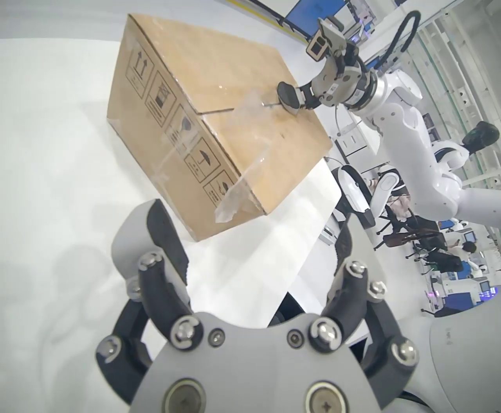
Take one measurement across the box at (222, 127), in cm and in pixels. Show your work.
Actual size ≈ 23.4 cm
Edges: (141, 14), (278, 206)
Size in the image = √((278 - 141)² + (206 - 14)²) = 236 px
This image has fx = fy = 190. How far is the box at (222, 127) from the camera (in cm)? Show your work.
Distance from the camera = focal length · actual size / size in the image = 190 · 23.4 / 236 = 18.8 cm
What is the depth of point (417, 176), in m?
0.41
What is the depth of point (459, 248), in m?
3.44
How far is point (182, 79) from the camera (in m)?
0.17
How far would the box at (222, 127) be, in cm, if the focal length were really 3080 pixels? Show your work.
Distance from the camera = focal length · actual size / size in the image = 3080 · 23.4 / 236 = 305.4 cm
